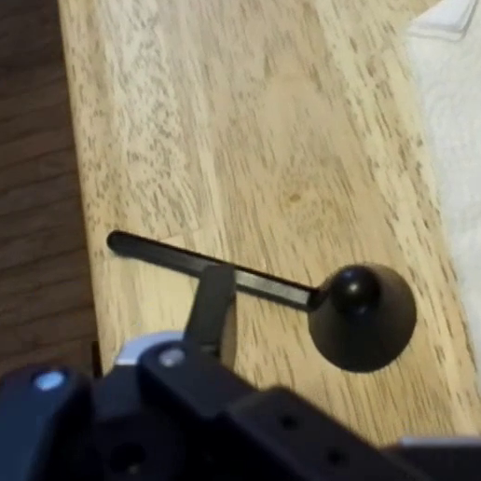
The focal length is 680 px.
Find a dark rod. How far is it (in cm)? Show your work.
Location: (130, 244)
Edges: (107, 238), (311, 300)
Apparent size = √((311 - 107)² + (300 - 238)²) = 213 px
Physical size ≈ 7.6 cm
Depth = focal length × physical size / apparent size = 680 × 7.6 / 213 = 24.3 cm
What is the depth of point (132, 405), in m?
0.111
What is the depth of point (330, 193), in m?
0.241
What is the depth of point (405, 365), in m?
0.212
